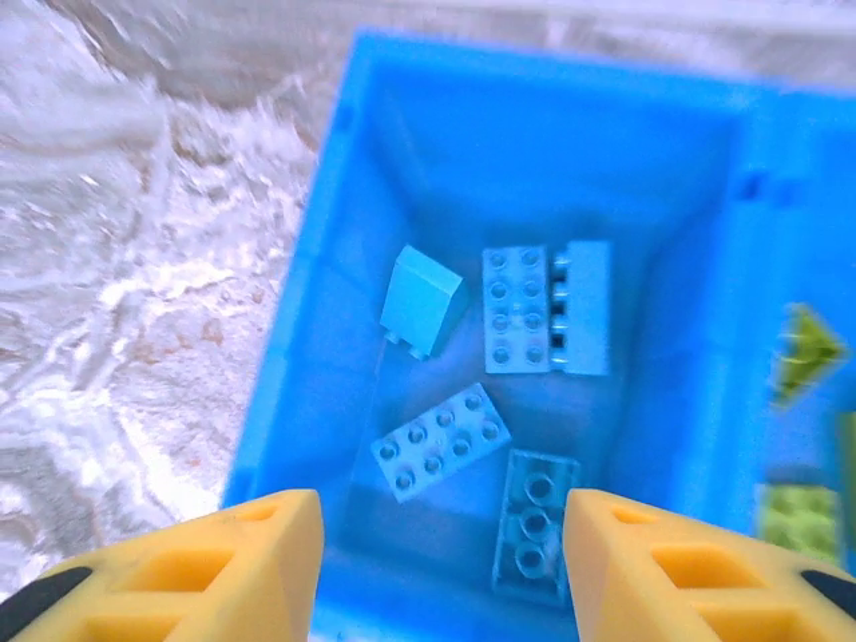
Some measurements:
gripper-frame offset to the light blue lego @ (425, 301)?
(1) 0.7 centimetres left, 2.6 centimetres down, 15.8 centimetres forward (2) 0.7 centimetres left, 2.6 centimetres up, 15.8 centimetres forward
(1) 0.7 centimetres left, 2.6 centimetres down, 15.8 centimetres forward
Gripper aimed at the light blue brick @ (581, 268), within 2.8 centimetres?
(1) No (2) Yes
(1) No
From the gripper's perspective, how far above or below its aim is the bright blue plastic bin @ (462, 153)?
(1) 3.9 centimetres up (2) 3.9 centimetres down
(1) 3.9 centimetres up
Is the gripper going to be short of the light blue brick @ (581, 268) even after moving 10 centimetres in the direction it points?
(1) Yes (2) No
(1) Yes
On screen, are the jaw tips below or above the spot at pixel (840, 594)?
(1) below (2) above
(2) above
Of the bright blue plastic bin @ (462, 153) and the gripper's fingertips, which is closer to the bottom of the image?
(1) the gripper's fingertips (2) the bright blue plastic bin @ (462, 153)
(1) the gripper's fingertips
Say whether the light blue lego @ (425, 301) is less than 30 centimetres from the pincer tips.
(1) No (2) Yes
(2) Yes
